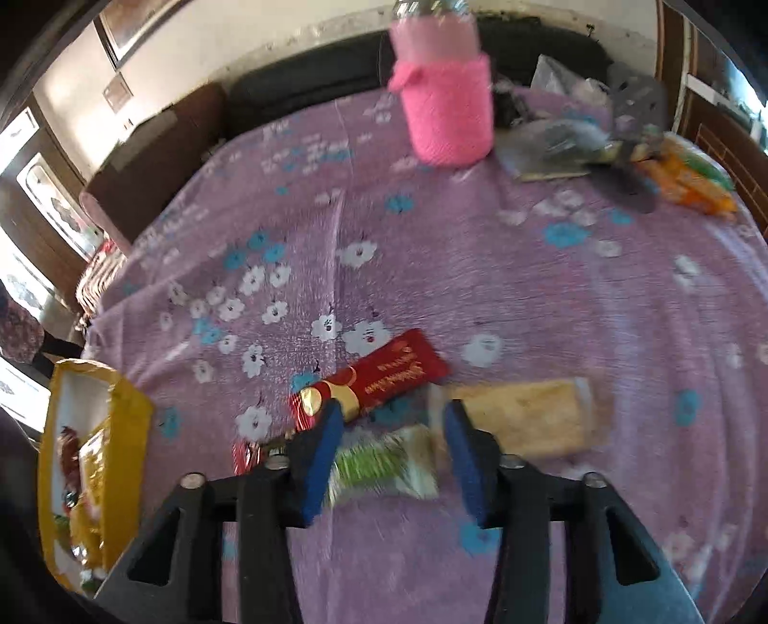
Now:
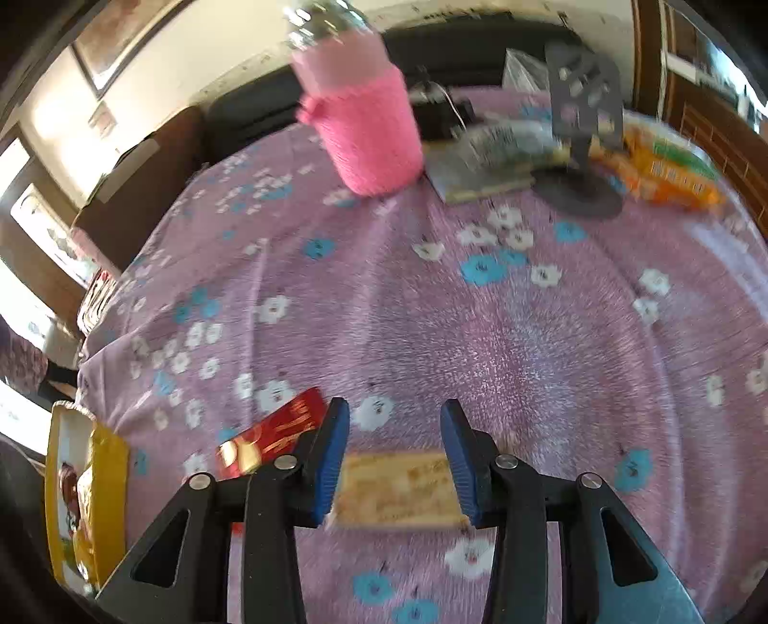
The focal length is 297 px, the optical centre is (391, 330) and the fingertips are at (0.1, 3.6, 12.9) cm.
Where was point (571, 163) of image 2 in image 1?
[618, 162]
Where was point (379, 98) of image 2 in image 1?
[469, 78]
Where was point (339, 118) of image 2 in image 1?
[434, 88]
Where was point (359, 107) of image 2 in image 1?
[452, 81]
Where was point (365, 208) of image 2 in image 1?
[439, 176]
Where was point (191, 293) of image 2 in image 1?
[247, 238]
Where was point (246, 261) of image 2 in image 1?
[315, 211]
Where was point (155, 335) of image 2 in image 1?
[196, 283]
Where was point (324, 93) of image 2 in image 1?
[423, 63]
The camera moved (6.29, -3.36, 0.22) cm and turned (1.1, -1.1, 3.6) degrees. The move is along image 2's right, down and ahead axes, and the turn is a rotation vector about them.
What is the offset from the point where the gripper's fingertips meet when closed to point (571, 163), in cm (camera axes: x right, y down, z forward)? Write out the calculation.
Match in image 1: (618, 162)
Lens distortion: too large to triangulate
Estimated depth ~ 20.3 cm
Right of the camera ~ 16.5 cm
Down from the camera ~ -15.3 cm
From the fingertips = (right, down, depth) - fingertips = (16.5, -15.3, 20.3) - (0.1, 3.6, 12.9) = (16.4, -18.9, 7.4) cm
If I closed now, would that point be between the fingertips? no
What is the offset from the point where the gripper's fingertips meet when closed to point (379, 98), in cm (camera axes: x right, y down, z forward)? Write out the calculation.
Match in image 1: (469, 78)
Lens distortion: too large to triangulate
Estimated depth ~ 17.4 cm
Right of the camera ~ -0.9 cm
Down from the camera ~ -17.6 cm
From the fingertips = (right, down, depth) - fingertips = (-0.9, -17.6, 17.4) - (0.1, 3.6, 12.9) = (-1.0, -21.2, 4.5) cm
If I closed now, would that point be between the fingertips? no
